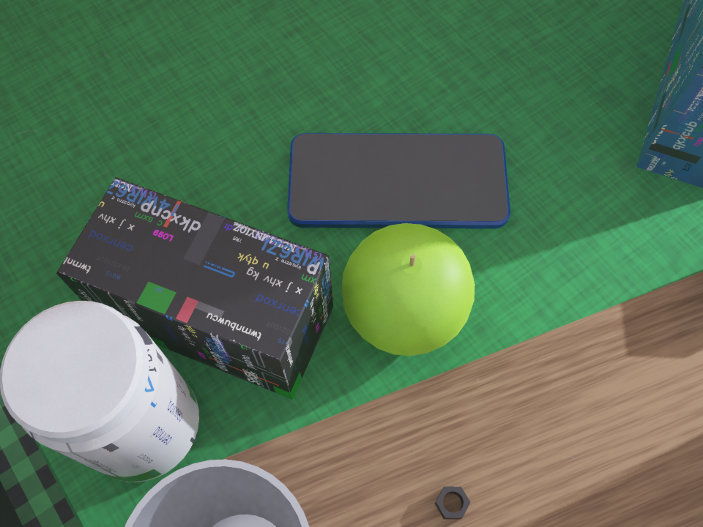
the nut located at (x=461, y=496) observed depth (cm) = 40
farther from viewpoint the box located at (x=204, y=285) vs the jar located at (x=99, y=391) = box
distance between the nut located at (x=461, y=496) and the phone located at (x=398, y=180) (cm) = 20
lens-to-surface at (x=611, y=55) distance (cm) = 53
the surface at (x=49, y=374) depth (cm) = 31
depth separation the surface at (x=157, y=319) to the phone located at (x=398, y=180) (cm) = 10
the surface at (x=47, y=428) depth (cm) = 30
